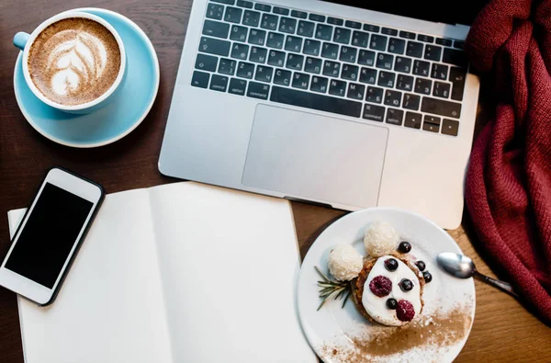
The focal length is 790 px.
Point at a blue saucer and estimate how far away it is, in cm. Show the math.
Position in the image: (113, 112)
Opposite edges: (39, 132), (155, 57)
Size in the image = sqrt((155 - 39)^2 + (132 - 57)^2) = 138 px
Physical size ≈ 13.8 cm
Depth = focal length * physical size / size in the image = 790 * 13.8 / 138 = 79.0 cm
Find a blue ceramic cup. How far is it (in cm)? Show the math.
Position in the image: (71, 108)
Opposite edges: (18, 32), (113, 95)
Size in the image = sqrt((113 - 18)^2 + (95 - 32)^2) = 114 px
Physical size ≈ 10.7 cm
Depth = focal length * physical size / size in the image = 790 * 10.7 / 114 = 74.1 cm
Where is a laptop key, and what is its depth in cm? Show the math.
Position in the image: (316, 101)
Opposite edges: (272, 93), (361, 110)
Size in the image = sqrt((361 - 272)^2 + (110 - 93)^2) = 91 px
Physical size ≈ 9.1 cm
Depth = focal length * physical size / size in the image = 790 * 9.1 / 91 = 79.0 cm
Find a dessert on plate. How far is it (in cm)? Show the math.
Position in the image: (377, 277)
Opposite edges: (329, 255), (422, 299)
Size in the image = sqrt((422 - 329)^2 + (299 - 255)^2) = 103 px
Physical size ≈ 10.1 cm
Depth = focal length * physical size / size in the image = 790 * 10.1 / 103 = 77.5 cm
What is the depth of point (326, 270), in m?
0.798
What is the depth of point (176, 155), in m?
0.797
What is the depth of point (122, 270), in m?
0.808
